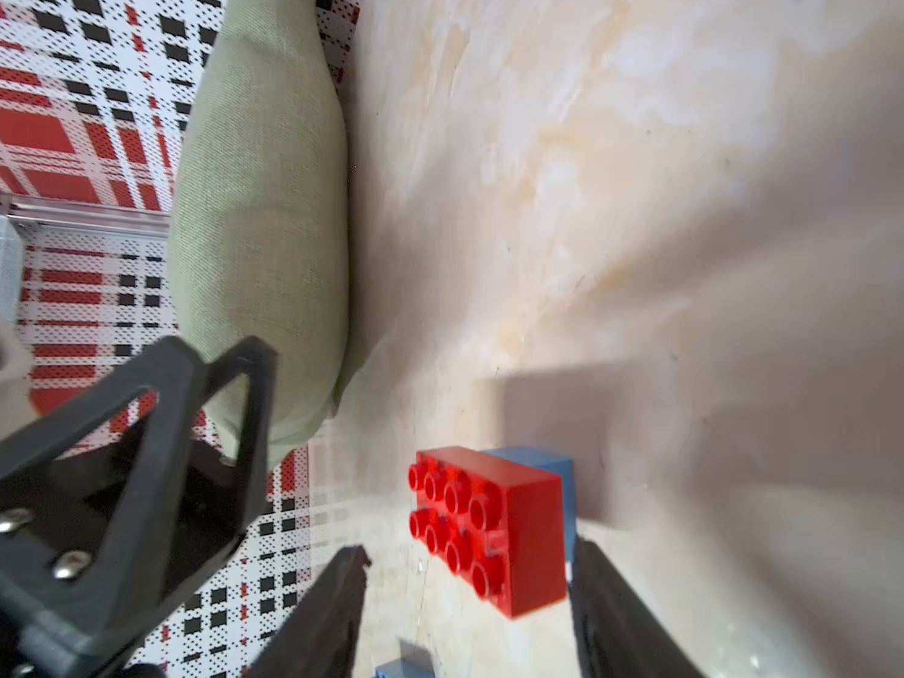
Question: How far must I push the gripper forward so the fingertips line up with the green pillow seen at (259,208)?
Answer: It's 25.3 cm.

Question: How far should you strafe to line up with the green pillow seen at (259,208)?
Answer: Close to 15.5 cm to the left.

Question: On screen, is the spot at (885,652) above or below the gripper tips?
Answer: In the 2D image, the spot at (885,652) is below the gripper tips.

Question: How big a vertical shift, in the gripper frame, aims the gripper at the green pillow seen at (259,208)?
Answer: You need 3.7 cm up.

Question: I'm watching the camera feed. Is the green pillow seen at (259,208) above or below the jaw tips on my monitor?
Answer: In the shot, the green pillow seen at (259,208) is above the jaw tips.

